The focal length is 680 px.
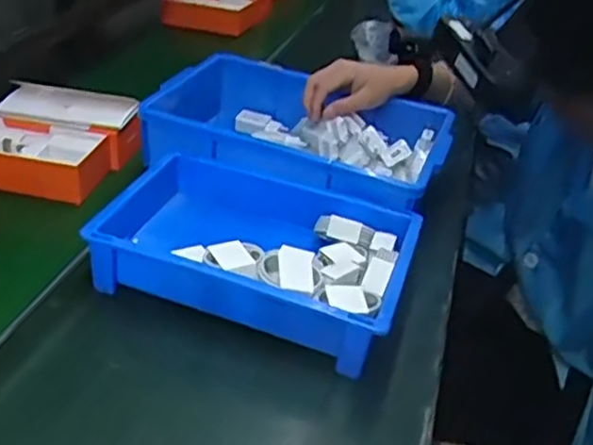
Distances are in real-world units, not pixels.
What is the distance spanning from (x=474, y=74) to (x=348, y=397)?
298 mm

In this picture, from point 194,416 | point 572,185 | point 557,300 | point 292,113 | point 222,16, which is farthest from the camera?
point 222,16

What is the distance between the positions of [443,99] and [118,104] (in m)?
0.46

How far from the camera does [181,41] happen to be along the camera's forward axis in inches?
60.61

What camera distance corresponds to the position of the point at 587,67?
532 millimetres

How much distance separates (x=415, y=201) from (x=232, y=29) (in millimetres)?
835

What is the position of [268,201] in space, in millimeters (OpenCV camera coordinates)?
(-34, -26, 822)

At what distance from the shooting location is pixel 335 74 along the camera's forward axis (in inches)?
35.47

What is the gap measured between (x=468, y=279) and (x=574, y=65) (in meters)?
0.54

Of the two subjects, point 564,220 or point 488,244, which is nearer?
point 564,220

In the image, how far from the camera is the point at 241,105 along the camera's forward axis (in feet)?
3.35

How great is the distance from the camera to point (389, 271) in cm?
69.2

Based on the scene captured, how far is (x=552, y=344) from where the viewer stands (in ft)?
3.06

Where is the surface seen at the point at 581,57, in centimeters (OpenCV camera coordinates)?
(21.3, -12.4, 52.3)

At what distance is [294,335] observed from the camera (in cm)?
64.8

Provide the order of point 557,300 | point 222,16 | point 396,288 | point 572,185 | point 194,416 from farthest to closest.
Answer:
point 222,16 > point 557,300 > point 572,185 > point 396,288 > point 194,416

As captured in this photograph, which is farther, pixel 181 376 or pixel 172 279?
pixel 172 279

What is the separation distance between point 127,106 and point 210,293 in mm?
367

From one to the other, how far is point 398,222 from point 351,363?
0.20m

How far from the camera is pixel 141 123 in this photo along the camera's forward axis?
0.84m

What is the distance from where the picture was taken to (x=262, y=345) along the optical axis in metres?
0.66

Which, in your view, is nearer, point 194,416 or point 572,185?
point 194,416

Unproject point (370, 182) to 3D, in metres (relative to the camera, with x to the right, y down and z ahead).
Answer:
(0.084, -0.046, 0.789)
